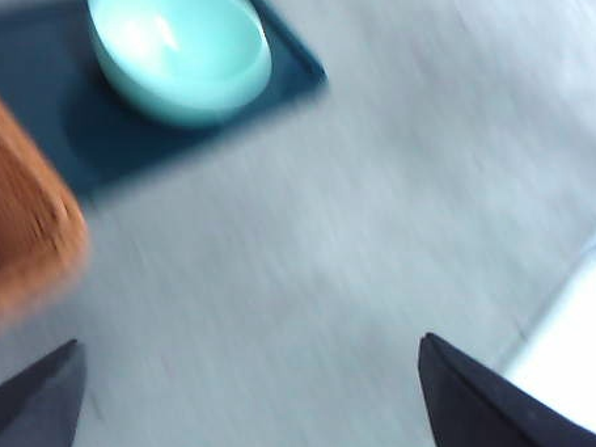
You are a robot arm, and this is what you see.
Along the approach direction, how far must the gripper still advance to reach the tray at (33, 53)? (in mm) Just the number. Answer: 313
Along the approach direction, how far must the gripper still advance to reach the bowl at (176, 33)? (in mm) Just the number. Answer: 368
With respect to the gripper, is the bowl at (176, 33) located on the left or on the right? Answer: left
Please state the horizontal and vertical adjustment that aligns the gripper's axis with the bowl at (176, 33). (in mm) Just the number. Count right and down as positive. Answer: (-61, -39)
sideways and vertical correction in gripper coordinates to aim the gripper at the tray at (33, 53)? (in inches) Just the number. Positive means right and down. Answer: (-6.0, -1.1)
